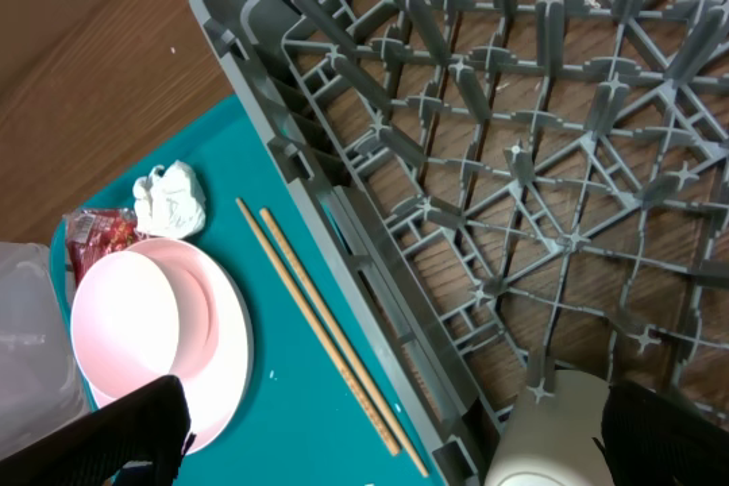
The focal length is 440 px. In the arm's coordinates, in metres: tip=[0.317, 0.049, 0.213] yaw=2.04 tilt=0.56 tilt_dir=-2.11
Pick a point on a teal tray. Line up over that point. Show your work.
Teal tray: at (299, 439)
Where the gripper would land: (491, 305)
Error right in the picture ≈ -0.153 m
Error up in the picture ≈ -0.115 m
Picture right, in the arm's axes = (cos(yaw), sin(yaw)) = (cos(2.04), sin(2.04)) = (-0.452, 0.892)
Picture up, in the arm's axes = (-sin(yaw), cos(yaw)) = (-0.892, -0.452)
Move = error right * picture right + error up * picture up = -0.153 * (-0.452, 0.892) + (-0.115) * (-0.892, -0.452) = (0.172, -0.084) m
New position = tip + move = (0.317, 0.049) + (0.172, -0.084) = (0.489, -0.035) m
Distance to move = sqrt(0.172^2 + (-0.084)^2) = 0.191 m
Already lined up (within 0.02 m)? 0.191 >= 0.02, so no
